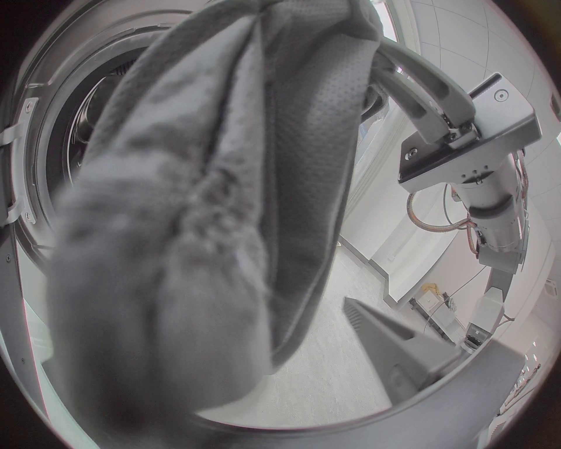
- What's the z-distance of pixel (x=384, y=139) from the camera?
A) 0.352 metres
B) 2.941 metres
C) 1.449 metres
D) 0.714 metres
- C
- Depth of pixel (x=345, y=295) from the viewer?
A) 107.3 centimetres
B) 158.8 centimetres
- A
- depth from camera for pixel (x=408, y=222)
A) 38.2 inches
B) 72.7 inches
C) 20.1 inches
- B
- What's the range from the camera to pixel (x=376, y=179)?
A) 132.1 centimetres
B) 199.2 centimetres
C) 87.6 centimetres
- B
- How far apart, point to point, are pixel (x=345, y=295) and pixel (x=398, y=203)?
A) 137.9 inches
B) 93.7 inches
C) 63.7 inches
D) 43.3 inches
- C
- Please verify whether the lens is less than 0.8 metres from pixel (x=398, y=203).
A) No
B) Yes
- A
